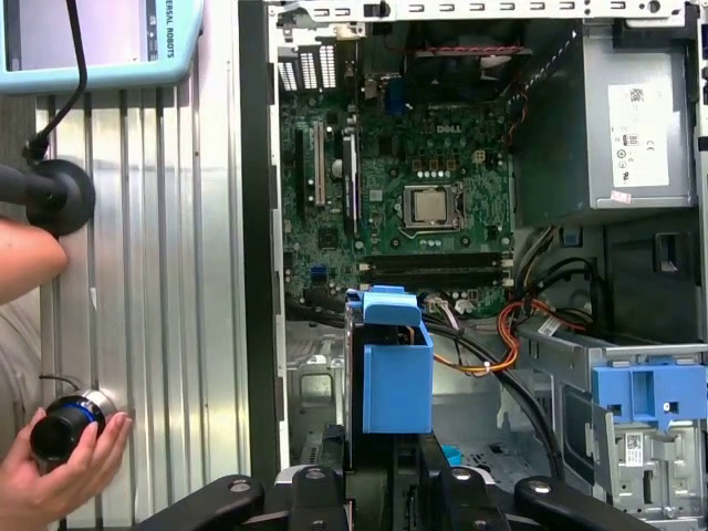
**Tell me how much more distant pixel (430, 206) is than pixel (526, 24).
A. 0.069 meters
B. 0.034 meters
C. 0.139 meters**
C

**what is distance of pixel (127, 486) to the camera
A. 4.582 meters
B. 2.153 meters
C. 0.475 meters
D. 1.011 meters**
C

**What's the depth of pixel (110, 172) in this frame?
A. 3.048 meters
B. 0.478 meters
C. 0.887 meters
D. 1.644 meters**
B

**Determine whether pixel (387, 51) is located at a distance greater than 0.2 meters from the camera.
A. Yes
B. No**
A

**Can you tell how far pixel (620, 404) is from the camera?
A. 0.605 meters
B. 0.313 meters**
B

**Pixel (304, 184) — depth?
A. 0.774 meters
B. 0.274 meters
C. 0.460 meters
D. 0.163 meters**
C

